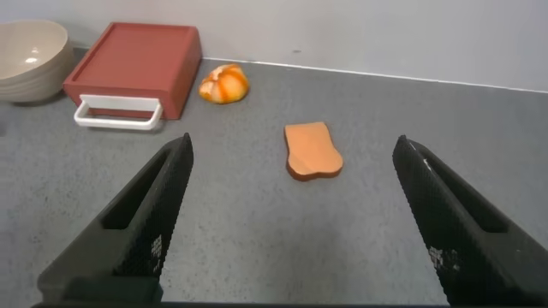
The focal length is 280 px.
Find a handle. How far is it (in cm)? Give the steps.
Location: (141, 103)
Endpoints: (77, 110), (160, 114)
Size in the image = √((160 − 77)² + (114 − 110)²) = 83 px
Actual size ≈ 15.5 cm
Distance from the camera = focal length × actual size / size in the image = 280 × 15.5 / 83 = 52.3 cm
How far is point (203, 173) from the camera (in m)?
0.484
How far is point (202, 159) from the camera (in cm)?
50.1
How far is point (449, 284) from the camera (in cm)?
8.5
